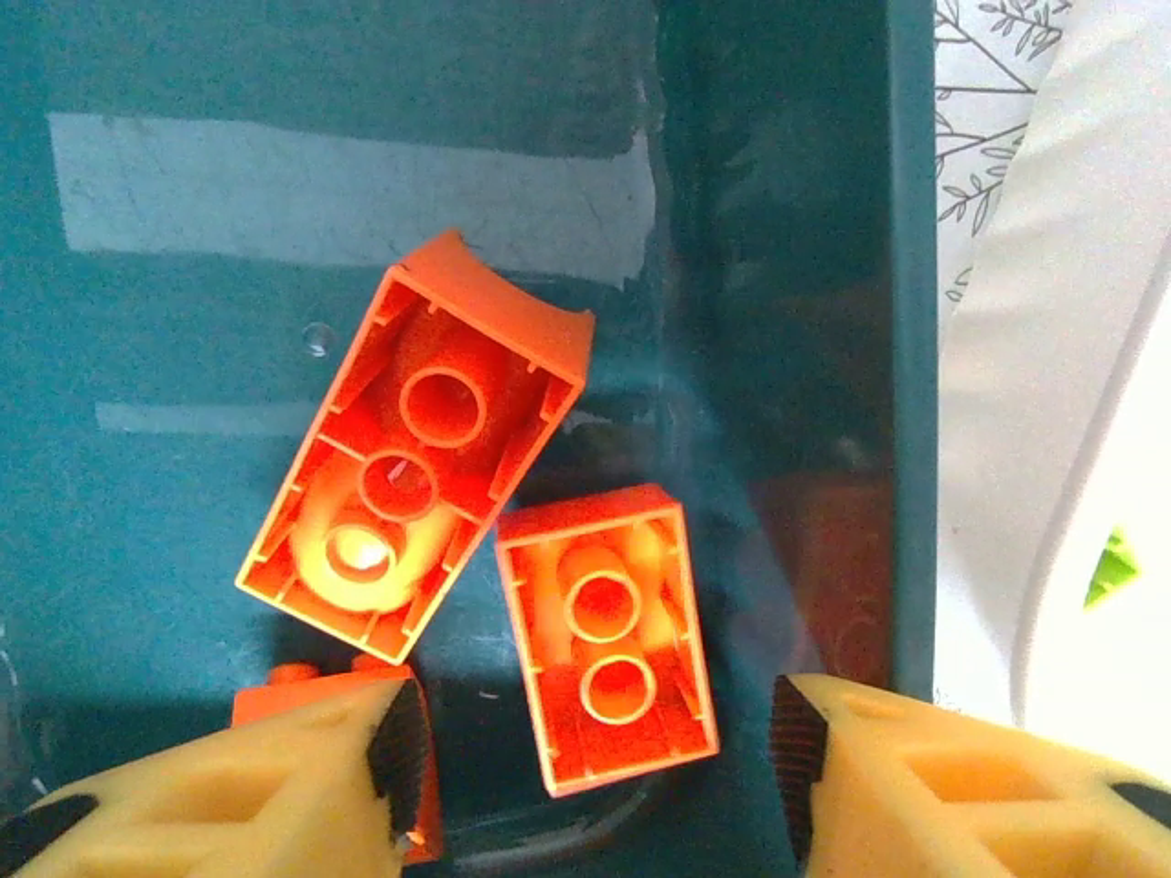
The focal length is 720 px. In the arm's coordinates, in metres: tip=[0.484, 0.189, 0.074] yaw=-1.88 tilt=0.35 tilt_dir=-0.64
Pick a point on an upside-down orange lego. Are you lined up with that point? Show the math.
Upside-down orange lego: at (608, 637)
Going straight down, the gripper lands at: (575, 620)
Offset right in the picture ≈ 0.006 m
Offset up in the picture ≈ -0.003 m
Picture right, in the arm's axes = (cos(yaw), sin(yaw)) = (cos(-1.88), sin(-1.88)) = (-0.304, -0.953)
Picture up, in the arm's axes = (-sin(yaw), cos(yaw)) = (0.953, -0.304)
Move = offset right × picture right + offset up × picture up = 0.006 × (-0.304, -0.953) + (-0.003) × (0.953, -0.304) = (-0.005, -0.005) m
New position = tip + move = (0.484, 0.189) + (-0.005, -0.005) = (0.479, 0.184) m
Length of the move = √((-0.005)² + (-0.005)²) = 0.007 m
Lined up (within 0.02 m)? 0.007 < 0.02, so yes
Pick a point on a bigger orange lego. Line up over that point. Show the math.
Bigger orange lego: at (418, 491)
Going straight down, the gripper lands at: (575, 620)
Offset right in the picture ≈ -0.026 m
Offset up in the picture ≈ 0.025 m
Picture right, in the arm's axes = (cos(yaw), sin(yaw)) = (cos(-1.88), sin(-1.88)) = (-0.304, -0.953)
Picture up, in the arm's axes = (-sin(yaw), cos(yaw)) = (0.953, -0.304)
Move = offset right × picture right + offset up × picture up = -0.026 × (-0.304, -0.953) + 0.025 × (0.953, -0.304) = (0.032, 0.017) m
New position = tip + move = (0.484, 0.189) + (0.032, 0.017) = (0.516, 0.206) m
Length of the move = √(0.032² + 0.017²) = 0.036 m
Already lined up (within 0.02 m)? 0.036 ≥ 0.02, so no
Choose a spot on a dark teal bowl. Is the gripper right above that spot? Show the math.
Dark teal bowl: at (787, 220)
Going straight down, the gripper lands at: (575, 620)
Offset right in the picture ≈ 0.032 m
Offset up in the picture ≈ 0.066 m
Picture right, in the arm's axes = (cos(yaw), sin(yaw)) = (cos(-1.88), sin(-1.88)) = (-0.304, -0.953)
Picture up, in the arm's axes = (-sin(yaw), cos(yaw)) = (0.953, -0.304)
Move = offset right × picture right + offset up × picture up = 0.032 × (-0.304, -0.953) + 0.066 × (0.953, -0.304) = (0.053, -0.051) m
New position = tip + move = (0.484, 0.189) + (0.053, -0.051) = (0.537, 0.138) m
Length of the move = √(0.053² + (-0.051)²) = 0.074 m
Lined up (within 0.02 m)? 0.074 ≥ 0.02, so no
